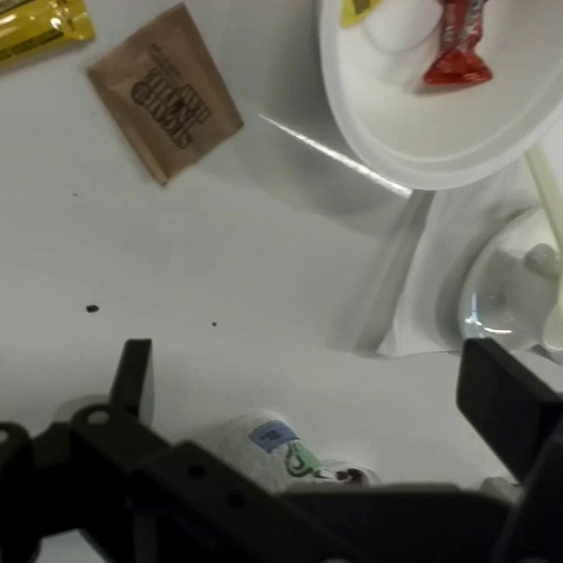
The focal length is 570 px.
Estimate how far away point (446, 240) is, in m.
0.36
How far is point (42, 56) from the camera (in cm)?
23.3
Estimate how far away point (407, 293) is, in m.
0.36
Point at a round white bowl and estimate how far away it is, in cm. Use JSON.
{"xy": [385, 157], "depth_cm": 25.3}
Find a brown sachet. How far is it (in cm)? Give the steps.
Pixel: (166, 97)
Endpoints: (130, 35), (208, 153)
Size in pixels = √((208 − 130)² + (153 − 35)²) = 141 px
Real size ≈ 6.3 cm
Distance from the camera = focal length × real size / size in pixels = 570 × 6.3 / 141 = 25.5 cm
